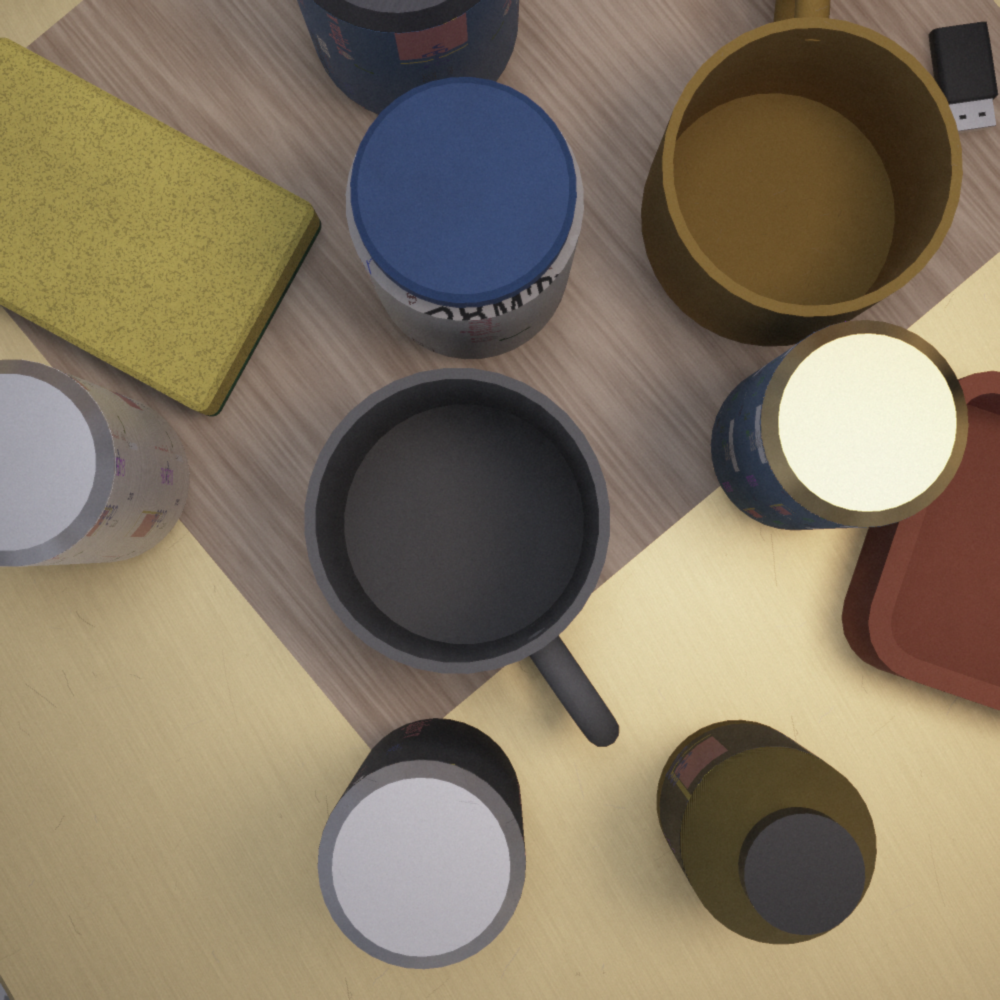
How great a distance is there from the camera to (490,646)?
61.4 cm

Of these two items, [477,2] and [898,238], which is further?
[898,238]

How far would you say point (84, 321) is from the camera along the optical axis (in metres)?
0.624

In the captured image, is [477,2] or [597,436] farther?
[597,436]

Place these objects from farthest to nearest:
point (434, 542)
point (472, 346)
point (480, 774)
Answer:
1. point (434, 542)
2. point (472, 346)
3. point (480, 774)

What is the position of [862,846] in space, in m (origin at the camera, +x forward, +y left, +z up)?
(0.538, -0.095, -0.091)

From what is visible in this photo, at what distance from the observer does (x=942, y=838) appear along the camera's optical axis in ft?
2.137

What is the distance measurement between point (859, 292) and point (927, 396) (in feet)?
0.449

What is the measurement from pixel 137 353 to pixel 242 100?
0.093m

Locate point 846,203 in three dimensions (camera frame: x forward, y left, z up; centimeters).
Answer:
(65.1, -11.0, 9.4)

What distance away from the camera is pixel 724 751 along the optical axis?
580mm

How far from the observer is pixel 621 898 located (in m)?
0.651

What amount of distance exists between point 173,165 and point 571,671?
0.660 feet

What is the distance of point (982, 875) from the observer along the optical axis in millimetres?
651

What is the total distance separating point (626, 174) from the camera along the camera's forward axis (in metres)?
0.656

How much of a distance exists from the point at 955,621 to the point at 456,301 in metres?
0.222

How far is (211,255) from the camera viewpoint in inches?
24.60
